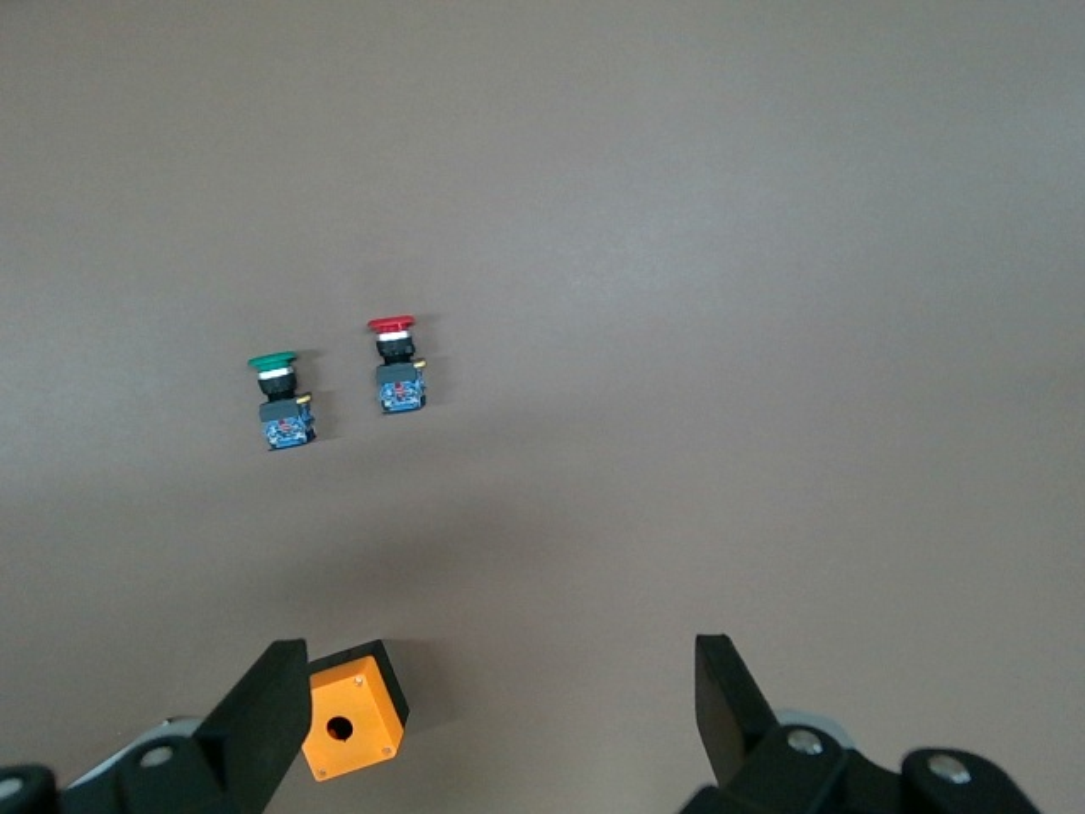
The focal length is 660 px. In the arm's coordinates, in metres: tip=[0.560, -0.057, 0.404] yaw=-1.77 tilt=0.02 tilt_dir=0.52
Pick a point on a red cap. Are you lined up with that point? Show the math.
Red cap: at (390, 323)
Where the gripper would land: (536, 431)
Error right in the picture ≈ -0.116 m
Error up in the picture ≈ 0.094 m
Picture right, in the arm's axes = (cos(yaw), sin(yaw)) = (cos(-1.77), sin(-1.77)) = (-0.198, -0.980)
Picture up, in the arm's axes = (-sin(yaw), cos(yaw)) = (0.980, -0.198)
Move = error right × picture right + error up × picture up = -0.116 × (-0.198, -0.980) + 0.094 × (0.980, -0.198) = (0.115, 0.095) m
Target = tip + move = (0.560, -0.057) + (0.115, 0.095) = (0.675, 0.038) m
Distance to move = √(0.115² + 0.095²) = 0.149 m
Lined up (within 0.02 m)? 0.149 ≥ 0.02, so no
